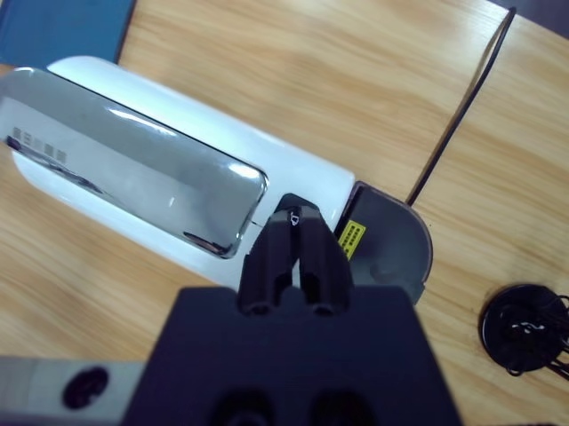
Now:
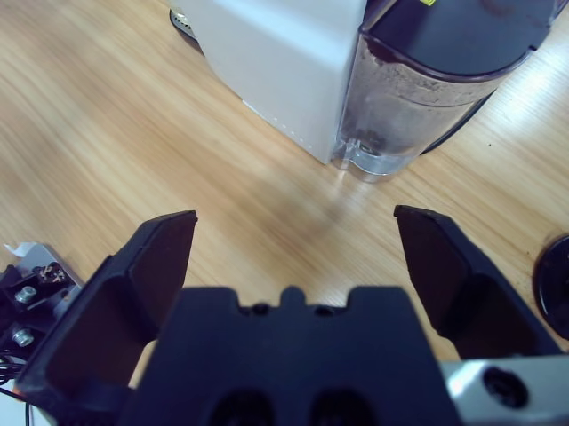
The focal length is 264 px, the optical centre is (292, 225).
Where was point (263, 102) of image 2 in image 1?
hidden
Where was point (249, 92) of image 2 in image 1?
hidden
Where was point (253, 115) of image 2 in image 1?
hidden
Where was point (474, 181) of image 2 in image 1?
hidden
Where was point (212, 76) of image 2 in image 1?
hidden
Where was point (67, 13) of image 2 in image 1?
hidden
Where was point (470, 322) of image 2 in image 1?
on the gripper
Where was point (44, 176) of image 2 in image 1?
[79, 324]
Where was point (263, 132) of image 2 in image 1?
hidden
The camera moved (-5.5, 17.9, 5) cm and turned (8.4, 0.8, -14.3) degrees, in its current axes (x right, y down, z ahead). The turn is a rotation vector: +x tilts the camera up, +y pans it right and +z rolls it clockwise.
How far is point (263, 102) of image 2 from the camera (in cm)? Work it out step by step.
Same point in image 1: hidden, so can't triangulate
Depth by eye ≈ 26.9 cm
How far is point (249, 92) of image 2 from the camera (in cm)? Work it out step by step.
Same point in image 1: hidden, so can't triangulate
Depth by eye ≈ 27.6 cm
